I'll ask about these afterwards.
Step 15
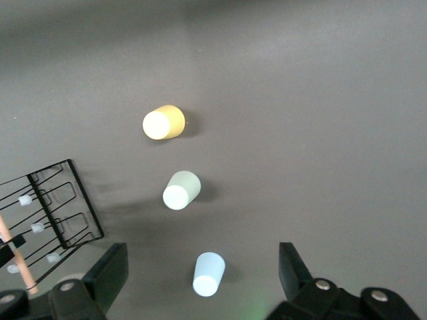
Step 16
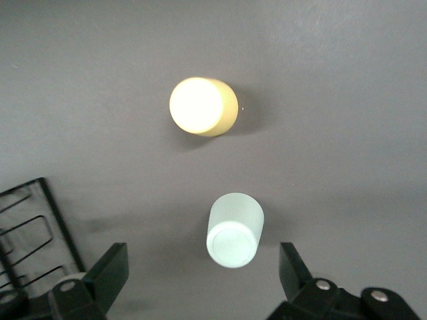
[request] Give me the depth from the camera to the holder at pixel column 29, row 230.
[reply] 418 millimetres
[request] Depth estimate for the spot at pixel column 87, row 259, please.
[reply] 413 millimetres
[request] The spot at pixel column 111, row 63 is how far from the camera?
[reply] 354 millimetres
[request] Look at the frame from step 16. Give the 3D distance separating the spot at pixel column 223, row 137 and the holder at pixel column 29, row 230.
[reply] 353 millimetres
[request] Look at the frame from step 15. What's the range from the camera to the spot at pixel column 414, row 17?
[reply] 487 millimetres
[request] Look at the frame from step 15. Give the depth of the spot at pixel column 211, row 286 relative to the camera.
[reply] 592 millimetres
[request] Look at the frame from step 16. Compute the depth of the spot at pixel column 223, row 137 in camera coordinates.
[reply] 352 millimetres
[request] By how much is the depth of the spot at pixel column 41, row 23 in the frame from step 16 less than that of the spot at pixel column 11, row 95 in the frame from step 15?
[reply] 275 millimetres
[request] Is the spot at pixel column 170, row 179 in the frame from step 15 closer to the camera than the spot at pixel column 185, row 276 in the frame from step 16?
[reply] no
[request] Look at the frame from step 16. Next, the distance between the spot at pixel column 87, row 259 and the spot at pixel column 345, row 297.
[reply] 418 millimetres
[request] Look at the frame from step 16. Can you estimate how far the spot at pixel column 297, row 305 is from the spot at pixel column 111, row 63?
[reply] 367 millimetres
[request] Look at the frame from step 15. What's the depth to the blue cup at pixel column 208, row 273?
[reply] 599 millimetres
